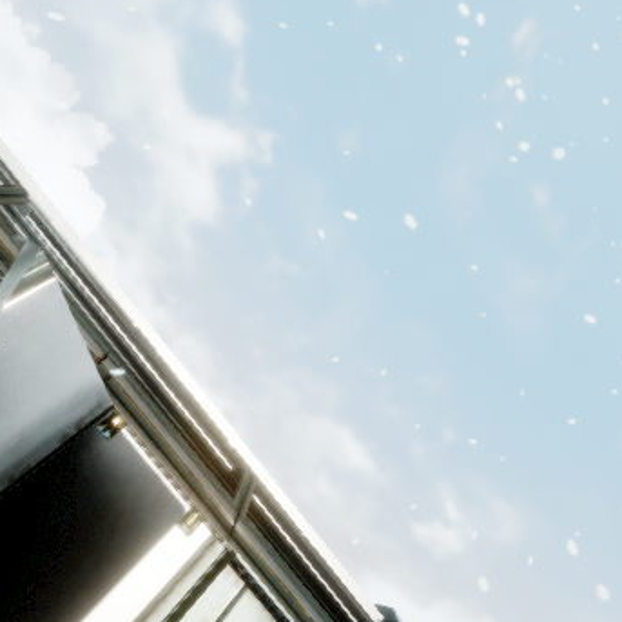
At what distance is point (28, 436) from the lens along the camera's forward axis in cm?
441

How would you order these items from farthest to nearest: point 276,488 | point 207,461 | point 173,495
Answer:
1. point 276,488
2. point 207,461
3. point 173,495

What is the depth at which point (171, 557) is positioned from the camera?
16.2 ft

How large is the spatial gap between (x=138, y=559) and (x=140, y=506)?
14.3 inches

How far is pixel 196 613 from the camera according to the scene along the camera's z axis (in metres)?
4.80

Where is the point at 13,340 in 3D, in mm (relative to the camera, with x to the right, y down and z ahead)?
(-1839, 150, 4061)

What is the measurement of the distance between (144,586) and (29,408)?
1.60 m

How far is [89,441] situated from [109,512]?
1.78 feet

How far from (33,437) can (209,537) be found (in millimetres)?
1601

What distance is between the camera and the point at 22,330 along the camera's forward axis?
13.4 feet

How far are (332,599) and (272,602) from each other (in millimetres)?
2320

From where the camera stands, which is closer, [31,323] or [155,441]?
[31,323]

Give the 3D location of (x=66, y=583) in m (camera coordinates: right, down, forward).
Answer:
(-1.64, 1.85, 4.58)

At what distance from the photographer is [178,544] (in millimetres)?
4990

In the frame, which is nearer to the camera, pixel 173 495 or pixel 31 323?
pixel 31 323

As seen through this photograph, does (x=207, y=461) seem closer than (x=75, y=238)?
Yes

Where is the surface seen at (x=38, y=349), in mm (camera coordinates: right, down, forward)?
(-1753, 217, 4220)

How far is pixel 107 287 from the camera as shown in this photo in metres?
8.22

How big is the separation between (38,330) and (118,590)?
6.59ft

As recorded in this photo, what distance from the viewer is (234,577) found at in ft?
16.4

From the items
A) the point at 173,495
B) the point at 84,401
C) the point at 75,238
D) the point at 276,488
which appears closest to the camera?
the point at 84,401

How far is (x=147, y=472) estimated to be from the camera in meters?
5.00

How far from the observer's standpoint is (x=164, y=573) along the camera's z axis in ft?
16.1
